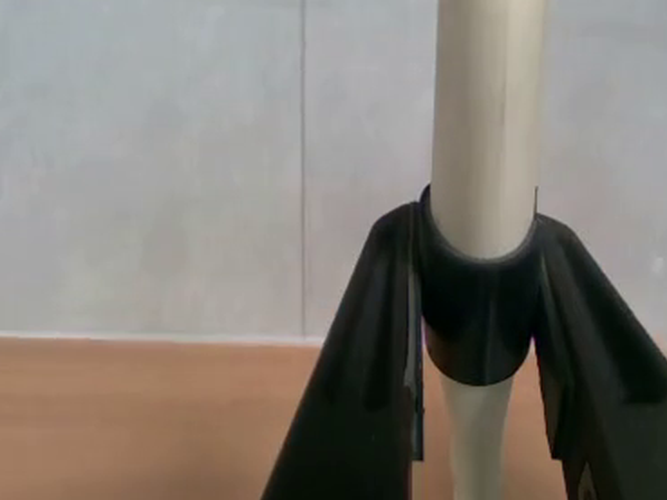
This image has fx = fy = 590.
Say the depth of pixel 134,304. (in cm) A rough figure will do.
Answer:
I'd estimate 73 cm.
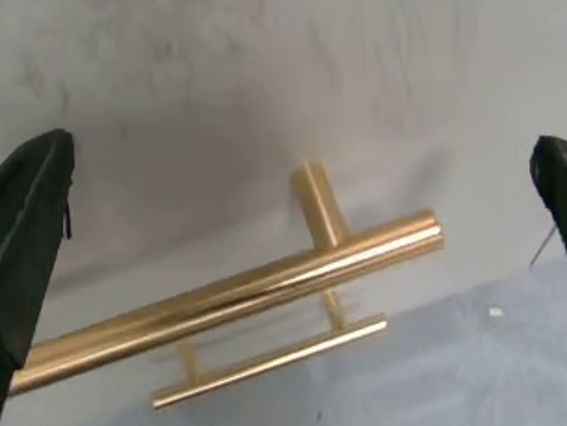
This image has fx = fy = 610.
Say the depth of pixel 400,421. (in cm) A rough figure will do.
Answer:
I'd estimate 54 cm.
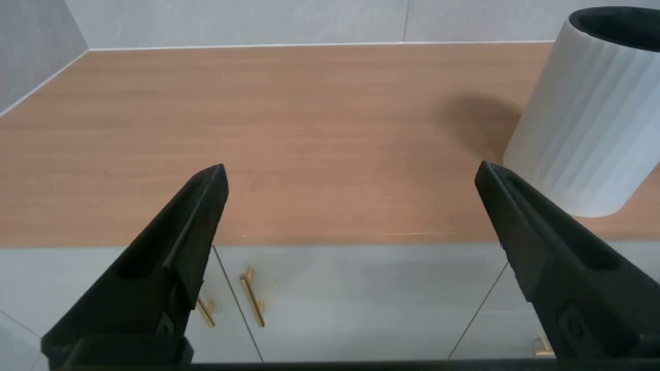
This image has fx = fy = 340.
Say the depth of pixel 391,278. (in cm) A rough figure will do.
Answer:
I'd estimate 44 cm.
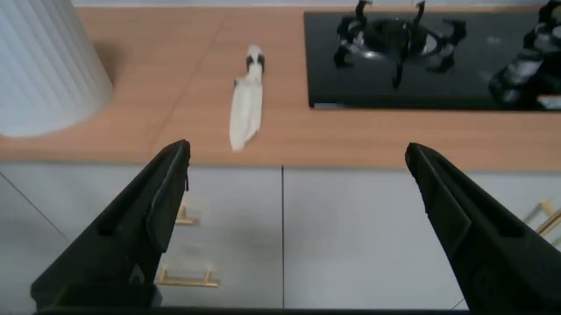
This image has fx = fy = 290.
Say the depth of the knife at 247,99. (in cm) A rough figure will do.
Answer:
I'd estimate 38 cm.
